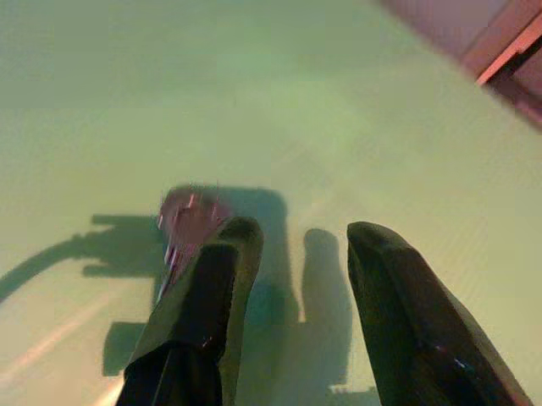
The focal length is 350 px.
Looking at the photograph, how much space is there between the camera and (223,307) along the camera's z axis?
6.4 centimetres

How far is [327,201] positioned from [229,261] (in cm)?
5.7

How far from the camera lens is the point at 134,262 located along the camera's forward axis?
103mm

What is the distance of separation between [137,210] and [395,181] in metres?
0.093

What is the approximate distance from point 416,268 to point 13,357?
3.93 inches

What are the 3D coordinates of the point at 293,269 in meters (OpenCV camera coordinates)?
(0.006, 0.021, 0.109)

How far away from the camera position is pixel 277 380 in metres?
0.093

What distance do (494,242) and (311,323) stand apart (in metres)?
0.076

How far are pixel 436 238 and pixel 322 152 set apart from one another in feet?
0.168

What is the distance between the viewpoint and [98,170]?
0.113 metres

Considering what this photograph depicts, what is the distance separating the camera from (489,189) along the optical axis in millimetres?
134

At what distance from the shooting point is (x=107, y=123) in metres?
0.121

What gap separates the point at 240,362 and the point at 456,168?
0.358 ft

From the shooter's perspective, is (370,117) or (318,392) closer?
(318,392)

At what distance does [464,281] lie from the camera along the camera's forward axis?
4.52 inches

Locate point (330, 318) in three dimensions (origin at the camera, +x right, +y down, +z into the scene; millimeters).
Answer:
(17, 35, 104)

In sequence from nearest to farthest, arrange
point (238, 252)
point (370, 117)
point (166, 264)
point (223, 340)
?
1. point (223, 340)
2. point (238, 252)
3. point (166, 264)
4. point (370, 117)

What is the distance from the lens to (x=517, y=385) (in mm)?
56

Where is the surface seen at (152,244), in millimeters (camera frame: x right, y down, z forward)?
(-38, 12, 106)

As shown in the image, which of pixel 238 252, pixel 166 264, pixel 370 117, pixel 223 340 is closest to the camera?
pixel 223 340

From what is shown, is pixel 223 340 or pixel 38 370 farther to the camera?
pixel 38 370

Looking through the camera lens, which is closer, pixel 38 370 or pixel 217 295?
pixel 217 295

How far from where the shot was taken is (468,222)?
0.126 meters
